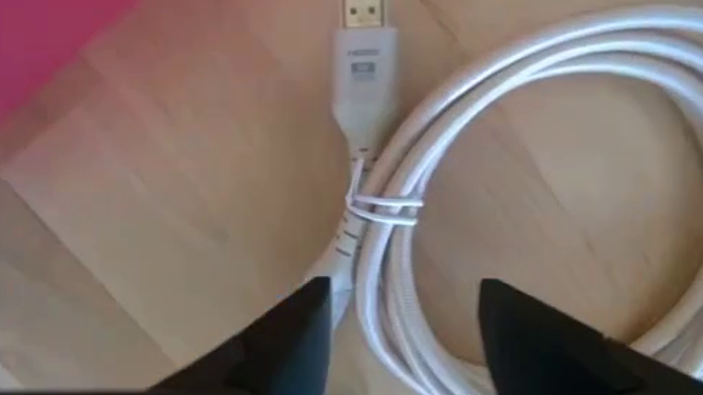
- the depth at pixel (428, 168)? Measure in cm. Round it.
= 14
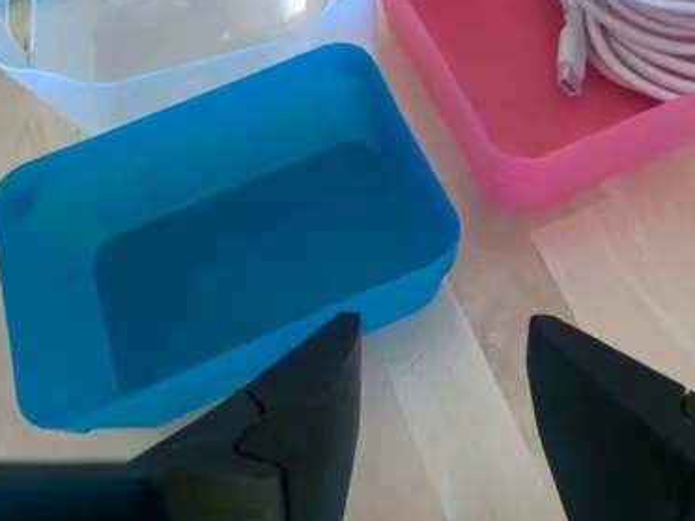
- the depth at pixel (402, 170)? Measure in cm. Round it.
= 32
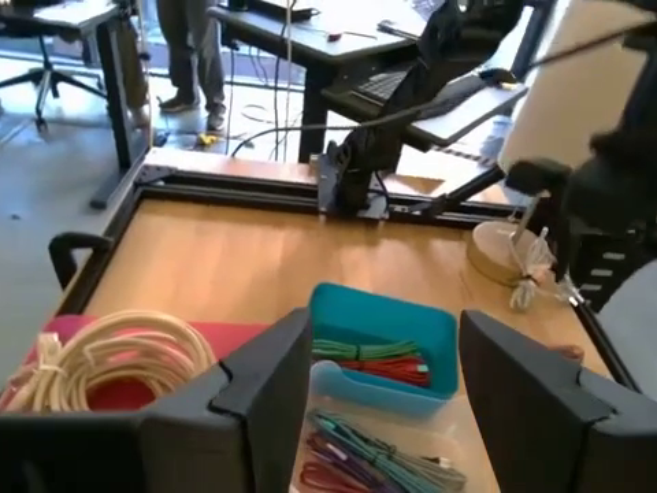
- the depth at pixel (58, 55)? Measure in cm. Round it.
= 309
